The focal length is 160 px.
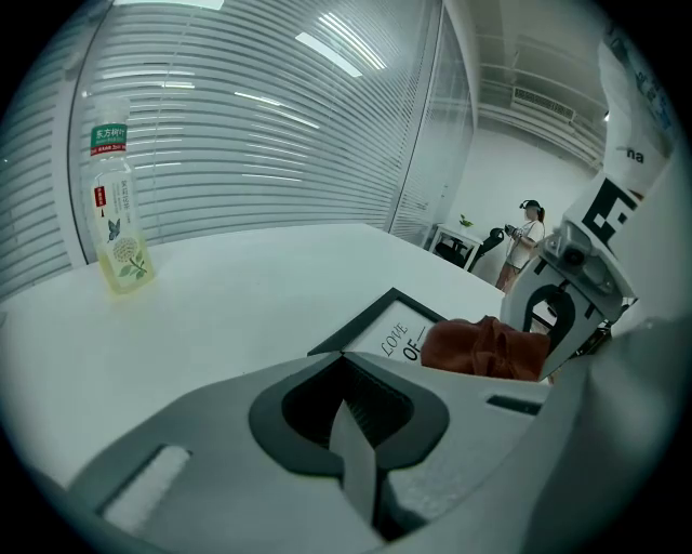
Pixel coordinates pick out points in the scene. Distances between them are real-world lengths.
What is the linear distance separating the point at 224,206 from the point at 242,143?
125 mm

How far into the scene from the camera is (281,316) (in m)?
0.147

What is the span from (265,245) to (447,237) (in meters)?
1.948

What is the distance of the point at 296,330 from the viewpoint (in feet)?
0.451

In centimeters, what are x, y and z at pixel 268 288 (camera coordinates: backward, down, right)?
(-17.8, 1.6, -8.9)

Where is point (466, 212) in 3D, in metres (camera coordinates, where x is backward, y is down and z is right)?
(-1.828, -0.840, 1.631)

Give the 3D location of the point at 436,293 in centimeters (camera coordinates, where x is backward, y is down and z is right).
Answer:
(-25.1, 3.2, 15.1)

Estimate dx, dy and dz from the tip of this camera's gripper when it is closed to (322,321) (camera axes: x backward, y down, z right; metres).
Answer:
(-0.044, -0.008, -0.030)

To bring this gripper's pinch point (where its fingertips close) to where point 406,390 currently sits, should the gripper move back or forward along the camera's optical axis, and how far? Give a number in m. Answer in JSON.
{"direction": "back", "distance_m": 0.057}

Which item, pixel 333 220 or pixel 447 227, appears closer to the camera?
pixel 333 220

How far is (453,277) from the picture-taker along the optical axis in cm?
33.3

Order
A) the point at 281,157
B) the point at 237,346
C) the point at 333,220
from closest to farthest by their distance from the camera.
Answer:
1. the point at 237,346
2. the point at 281,157
3. the point at 333,220

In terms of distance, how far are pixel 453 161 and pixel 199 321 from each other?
183.0cm

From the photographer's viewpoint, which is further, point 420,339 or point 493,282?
point 493,282

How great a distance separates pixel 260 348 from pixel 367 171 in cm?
57.3

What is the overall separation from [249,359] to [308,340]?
0.050 metres

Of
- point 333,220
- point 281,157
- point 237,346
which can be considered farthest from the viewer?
point 333,220

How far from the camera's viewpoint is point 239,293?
0.158m

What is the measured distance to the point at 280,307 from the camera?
0.513ft

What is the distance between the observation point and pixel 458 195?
5.918ft

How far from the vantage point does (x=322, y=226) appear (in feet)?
1.511

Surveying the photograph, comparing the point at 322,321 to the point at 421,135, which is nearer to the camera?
the point at 322,321

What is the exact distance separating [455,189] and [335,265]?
2246mm

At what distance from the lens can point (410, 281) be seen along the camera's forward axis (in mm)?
269

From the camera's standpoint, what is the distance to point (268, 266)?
0.218m

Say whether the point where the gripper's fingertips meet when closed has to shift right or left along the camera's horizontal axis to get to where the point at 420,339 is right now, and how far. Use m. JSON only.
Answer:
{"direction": "right", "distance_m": 0.069}

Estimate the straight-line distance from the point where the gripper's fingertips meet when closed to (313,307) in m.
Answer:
0.074
